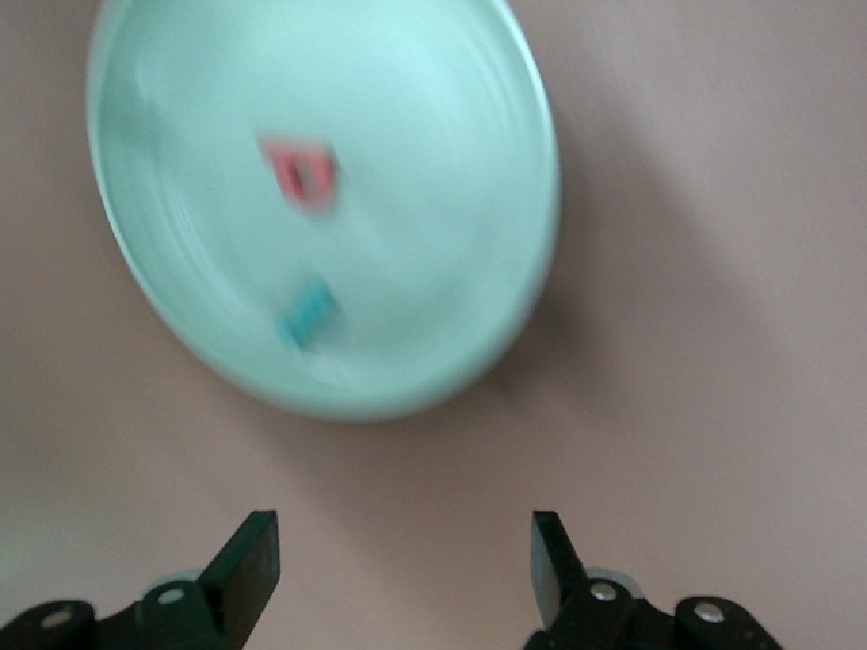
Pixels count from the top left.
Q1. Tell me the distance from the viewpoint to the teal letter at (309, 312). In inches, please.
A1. 9.9 inches

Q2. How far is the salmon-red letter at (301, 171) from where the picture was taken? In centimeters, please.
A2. 23.0 centimeters

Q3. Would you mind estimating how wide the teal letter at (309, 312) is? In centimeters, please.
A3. 1.8 centimeters

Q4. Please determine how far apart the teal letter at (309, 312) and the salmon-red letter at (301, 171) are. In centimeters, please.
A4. 6.5 centimeters

